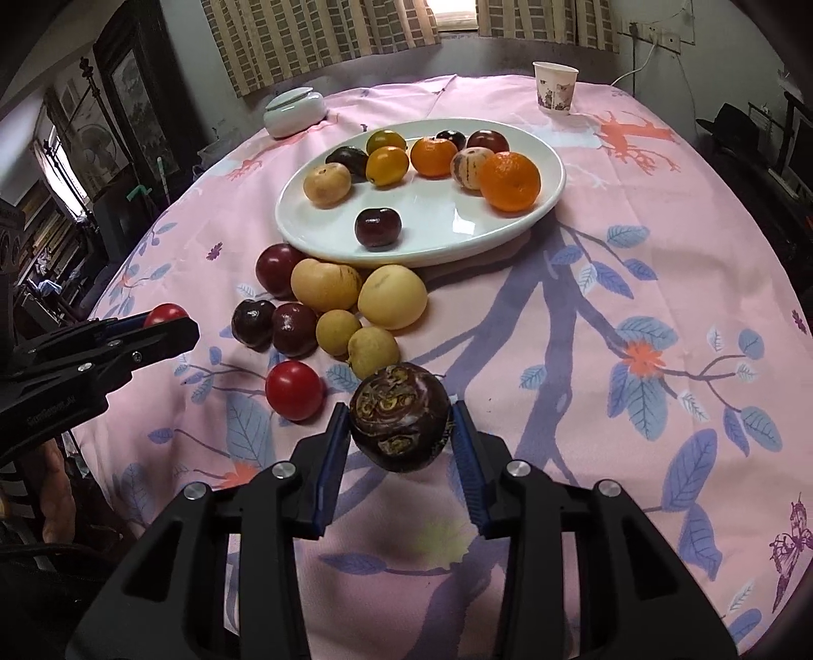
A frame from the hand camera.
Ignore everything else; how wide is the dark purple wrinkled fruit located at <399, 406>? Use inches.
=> I'd estimate 1.5 in.
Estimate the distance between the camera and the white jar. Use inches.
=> Its depth is about 19.0 in.
